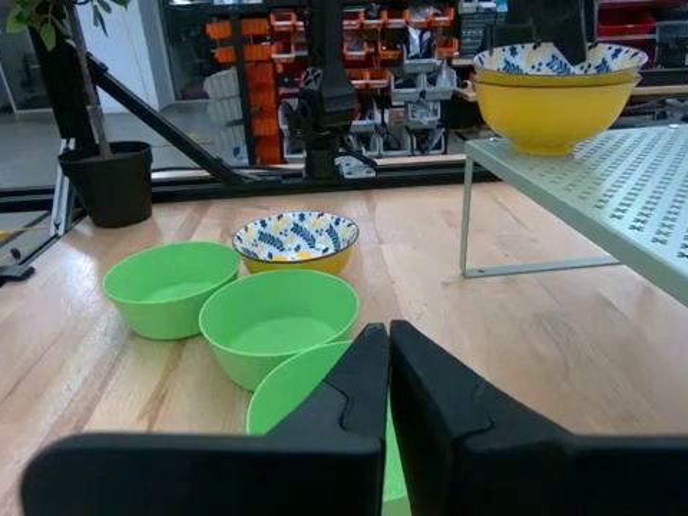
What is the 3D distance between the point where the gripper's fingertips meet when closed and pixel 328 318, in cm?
28.2

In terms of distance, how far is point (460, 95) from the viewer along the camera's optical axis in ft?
7.40

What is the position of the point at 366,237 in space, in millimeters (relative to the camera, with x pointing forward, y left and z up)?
(574, -27, 25)

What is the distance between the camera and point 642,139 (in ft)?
1.29

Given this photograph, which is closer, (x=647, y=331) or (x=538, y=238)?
(x=647, y=331)

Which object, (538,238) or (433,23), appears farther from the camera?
(433,23)

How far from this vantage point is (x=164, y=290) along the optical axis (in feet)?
1.51

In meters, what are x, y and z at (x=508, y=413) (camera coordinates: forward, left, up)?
(0.064, -0.023, -0.021)

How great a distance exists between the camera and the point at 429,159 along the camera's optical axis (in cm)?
83.0

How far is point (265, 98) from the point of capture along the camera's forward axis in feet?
8.92

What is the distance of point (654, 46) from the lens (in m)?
3.58

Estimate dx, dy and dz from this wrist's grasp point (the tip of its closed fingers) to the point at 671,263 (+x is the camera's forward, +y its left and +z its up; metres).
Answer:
(0.088, -0.130, 0.017)

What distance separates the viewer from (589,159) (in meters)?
0.34

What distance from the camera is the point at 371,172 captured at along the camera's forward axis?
748 millimetres

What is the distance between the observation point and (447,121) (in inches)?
94.73

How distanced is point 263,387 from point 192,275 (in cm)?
23.3

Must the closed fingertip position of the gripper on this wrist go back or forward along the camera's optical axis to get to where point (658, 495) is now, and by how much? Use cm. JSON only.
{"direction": "back", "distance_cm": 7.3}

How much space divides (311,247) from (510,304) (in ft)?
0.68

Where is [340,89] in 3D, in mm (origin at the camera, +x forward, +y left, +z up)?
(671, 5, 243)

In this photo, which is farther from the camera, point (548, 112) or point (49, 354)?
point (49, 354)

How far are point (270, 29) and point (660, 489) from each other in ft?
8.68

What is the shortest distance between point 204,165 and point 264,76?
7.086ft

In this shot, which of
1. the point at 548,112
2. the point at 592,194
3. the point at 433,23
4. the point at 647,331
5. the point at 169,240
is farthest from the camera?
the point at 433,23

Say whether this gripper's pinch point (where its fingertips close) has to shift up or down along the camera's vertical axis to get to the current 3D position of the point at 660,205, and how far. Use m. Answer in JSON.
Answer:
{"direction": "up", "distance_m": 0.048}

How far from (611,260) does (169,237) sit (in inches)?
20.56

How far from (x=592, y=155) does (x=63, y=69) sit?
63.8 cm

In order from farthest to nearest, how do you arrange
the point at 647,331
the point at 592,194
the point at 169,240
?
1. the point at 169,240
2. the point at 647,331
3. the point at 592,194
